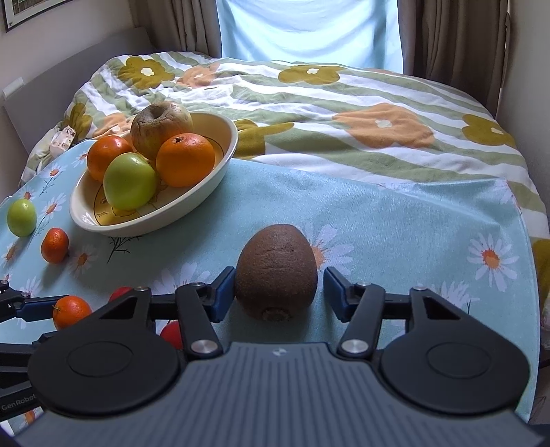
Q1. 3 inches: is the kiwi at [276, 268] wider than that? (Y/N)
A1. N.

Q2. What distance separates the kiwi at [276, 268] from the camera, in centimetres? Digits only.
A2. 12.0

